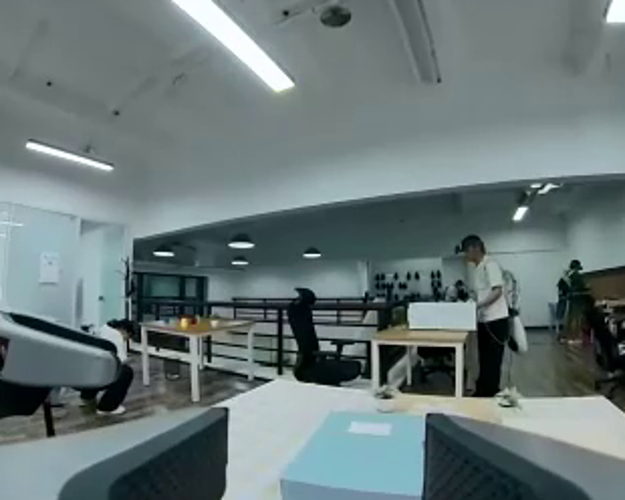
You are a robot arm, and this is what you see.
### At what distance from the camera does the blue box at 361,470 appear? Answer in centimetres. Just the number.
42.6

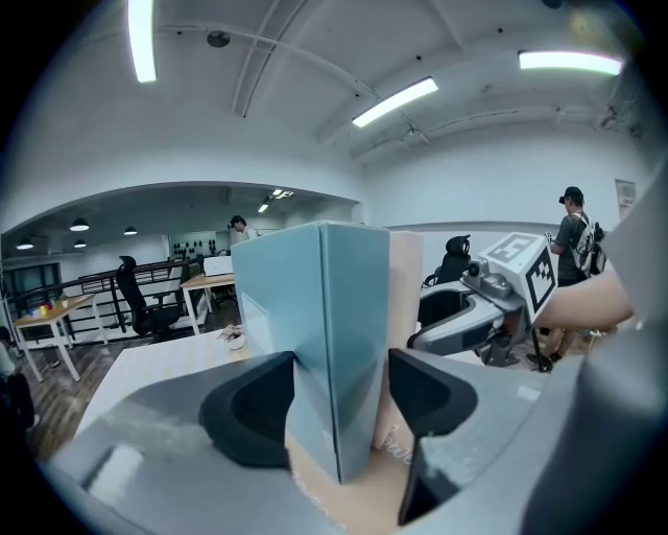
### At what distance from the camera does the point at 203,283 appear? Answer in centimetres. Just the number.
146.1

